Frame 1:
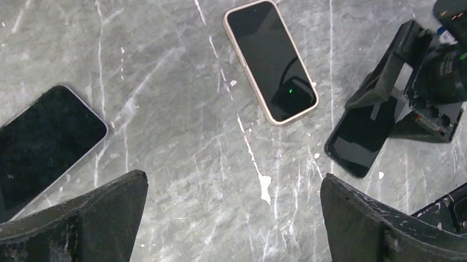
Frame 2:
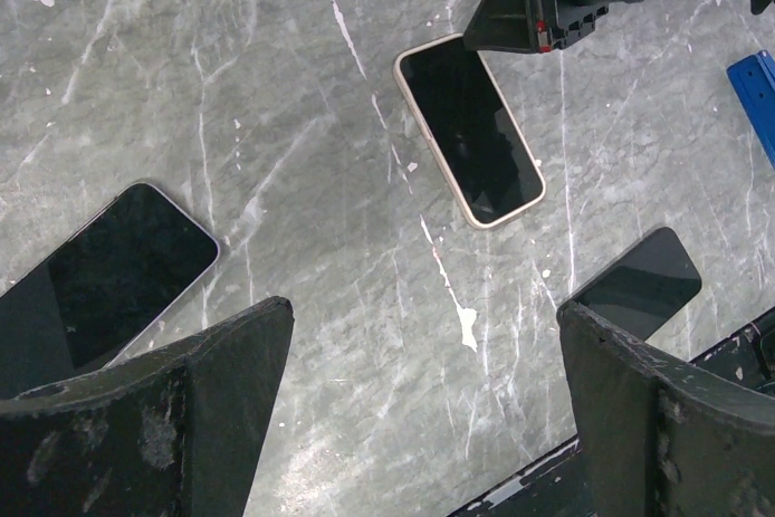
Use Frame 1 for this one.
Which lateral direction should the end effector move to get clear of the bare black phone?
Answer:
right
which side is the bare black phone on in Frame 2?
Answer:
left
